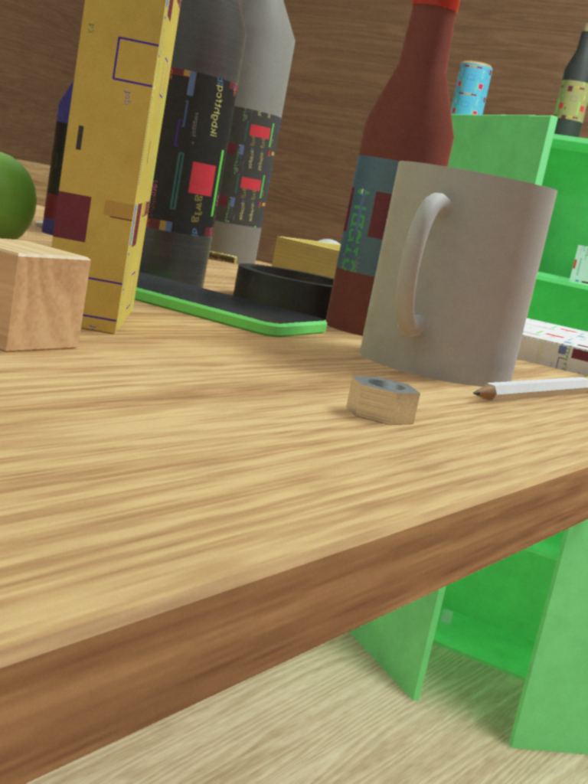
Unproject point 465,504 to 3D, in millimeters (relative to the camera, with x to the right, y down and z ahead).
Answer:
(54, 35, 301)

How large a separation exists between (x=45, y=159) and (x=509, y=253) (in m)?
4.205

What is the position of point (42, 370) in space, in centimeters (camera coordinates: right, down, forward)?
(-9.6, -0.8, 36.5)

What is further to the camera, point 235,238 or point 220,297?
point 235,238

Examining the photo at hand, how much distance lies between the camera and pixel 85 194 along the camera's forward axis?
45.1 centimetres

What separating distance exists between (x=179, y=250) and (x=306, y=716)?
4.053 ft

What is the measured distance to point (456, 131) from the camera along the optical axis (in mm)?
1857

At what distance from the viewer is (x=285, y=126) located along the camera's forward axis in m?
3.997

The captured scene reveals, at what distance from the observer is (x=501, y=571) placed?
87.09 inches

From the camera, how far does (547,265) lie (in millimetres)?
2100

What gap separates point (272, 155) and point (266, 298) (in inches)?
14.39

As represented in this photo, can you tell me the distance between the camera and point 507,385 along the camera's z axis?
0.491 meters

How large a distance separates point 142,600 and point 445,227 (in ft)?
1.174

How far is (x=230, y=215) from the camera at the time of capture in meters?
0.978

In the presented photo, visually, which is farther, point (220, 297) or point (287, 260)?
point (287, 260)

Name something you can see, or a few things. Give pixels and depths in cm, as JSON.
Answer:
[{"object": "nut", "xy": [383, 400], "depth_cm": 38.6}]

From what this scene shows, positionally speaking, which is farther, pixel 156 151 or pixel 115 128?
pixel 156 151

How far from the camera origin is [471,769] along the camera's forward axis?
1.641 meters
